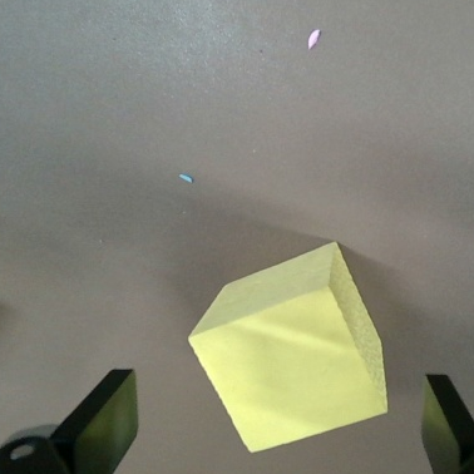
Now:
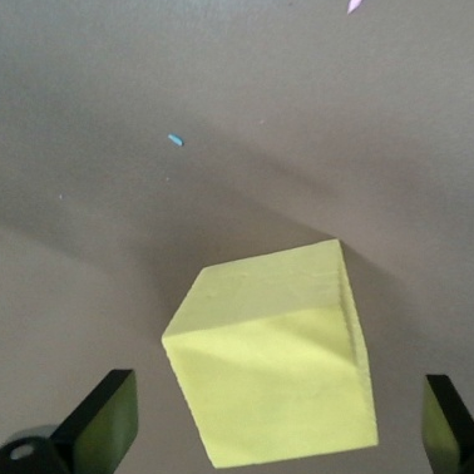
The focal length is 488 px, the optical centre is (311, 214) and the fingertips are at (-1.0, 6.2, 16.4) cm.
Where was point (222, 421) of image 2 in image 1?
[249, 407]
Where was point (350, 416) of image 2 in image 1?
[358, 388]
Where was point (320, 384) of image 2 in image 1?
[328, 362]
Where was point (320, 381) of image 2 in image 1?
[327, 360]
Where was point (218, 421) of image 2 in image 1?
[246, 407]
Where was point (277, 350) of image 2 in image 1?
[286, 336]
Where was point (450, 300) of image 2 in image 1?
[449, 283]
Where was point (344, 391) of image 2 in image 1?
[349, 365]
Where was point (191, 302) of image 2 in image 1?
[213, 310]
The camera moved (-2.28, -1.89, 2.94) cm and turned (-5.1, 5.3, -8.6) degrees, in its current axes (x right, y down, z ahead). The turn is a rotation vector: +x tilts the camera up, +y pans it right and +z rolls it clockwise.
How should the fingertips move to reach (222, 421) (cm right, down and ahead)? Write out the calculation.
Match in image 1: (249, 407)
Lens distortion: small
With the camera's turn undone = (249, 407) rotated by (5.1, -5.3, 8.6) degrees = (180, 347)
Shift in y = 347 − 421 = -74 px
Pixels from centre = 347 − 214 = 133 px
Depth = (focal length × move down − pixels from centre × move ahead) ÷ shift = (488 × (-1.89) − 133 × 2.94) ÷ (-74) = (-922.32 − 391.02) ÷ (-74) = -1313.34 ÷ (-74) = 17.7 cm
Right of the camera = (x − centre x) × depth ÷ focal length = (222 − 311) × 17.7 ÷ 488 = -3.2 cm
Down from the camera = (y − centre y) × depth ÷ focal length = (421 − 214) × 17.7 ÷ 488 = 7.5 cm
Offset = (right, down, depth) − fingertips = (-3.2, 7.5, 17.7) − (-1.0, 6.2, 16.4) = (-2.2, 1.3, 1.3) cm
Between the fingers? maybe
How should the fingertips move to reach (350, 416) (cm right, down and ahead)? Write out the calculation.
Match in image 1: (358, 388)
Lens distortion: small
With the camera's turn undone = (358, 388) rotated by (5.1, -5.3, 8.6) degrees = (290, 342)
Shift in y = 342 − 416 = -74 px
Pixels from centre = 342 − 214 = 128 px
Depth = (focal length × move down − pixels from centre × move ahead) ÷ shift = (488 × (-1.89) − 128 × 2.94) ÷ (-74) = (-922.32 − 376.32) ÷ (-74) = -1298.64 ÷ (-74) = 17.5 cm
Right of the camera = (x − centre x) × depth ÷ focal length = (350 − 311) × 17.5 ÷ 488 = 1.4 cm
Down from the camera = (y − centre y) × depth ÷ focal length = (416 − 214) × 17.5 ÷ 488 = 7.2 cm
Offset = (right, down, depth) − fingertips = (1.4, 7.2, 17.5) − (-1.0, 6.2, 16.4) = (2.4, 1.0, 1.1) cm
Between the fingers? maybe
